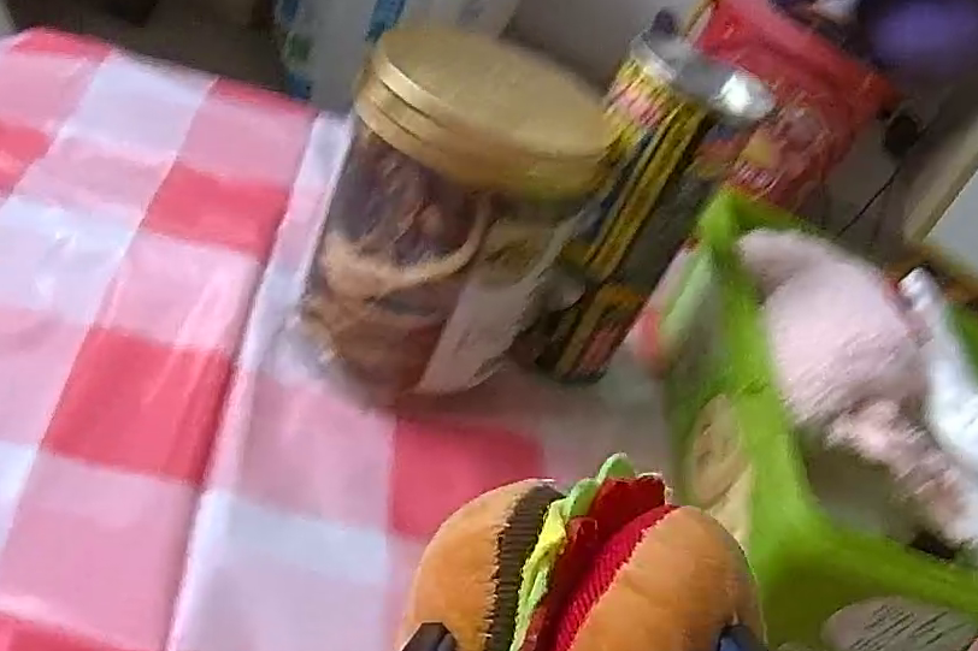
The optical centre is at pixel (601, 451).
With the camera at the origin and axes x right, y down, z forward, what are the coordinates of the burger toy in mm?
-1, 25, 137
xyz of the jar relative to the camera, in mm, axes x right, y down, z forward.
-32, -80, 239
